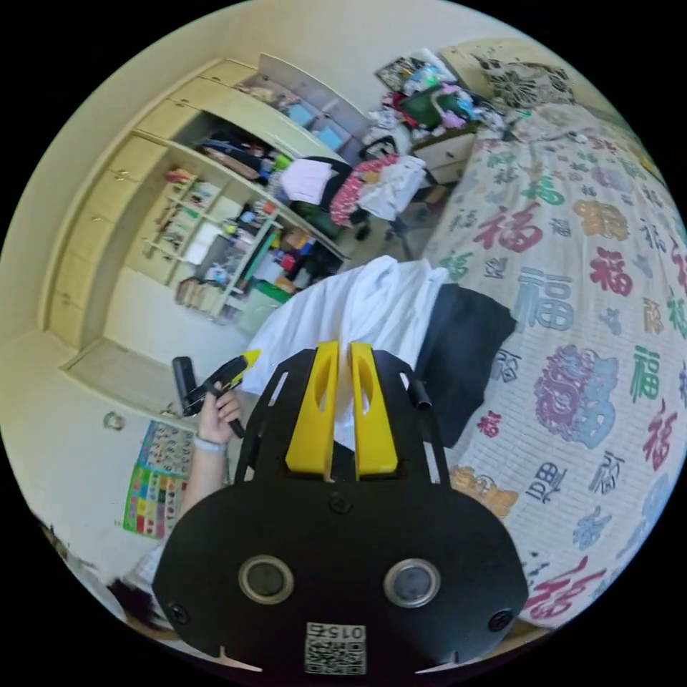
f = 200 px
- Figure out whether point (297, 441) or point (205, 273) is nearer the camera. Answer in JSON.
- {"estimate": "point (297, 441)"}
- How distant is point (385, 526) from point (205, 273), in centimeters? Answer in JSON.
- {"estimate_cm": 211.7}
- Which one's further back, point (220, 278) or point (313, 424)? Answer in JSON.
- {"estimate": "point (220, 278)"}
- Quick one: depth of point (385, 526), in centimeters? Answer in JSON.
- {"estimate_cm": 3.9}
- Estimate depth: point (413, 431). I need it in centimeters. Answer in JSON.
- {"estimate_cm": 6.8}
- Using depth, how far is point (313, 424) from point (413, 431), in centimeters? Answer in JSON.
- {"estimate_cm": 3.7}
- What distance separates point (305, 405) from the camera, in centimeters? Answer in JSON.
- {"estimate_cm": 7.8}
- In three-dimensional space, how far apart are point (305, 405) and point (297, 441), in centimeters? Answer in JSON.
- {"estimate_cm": 1.6}
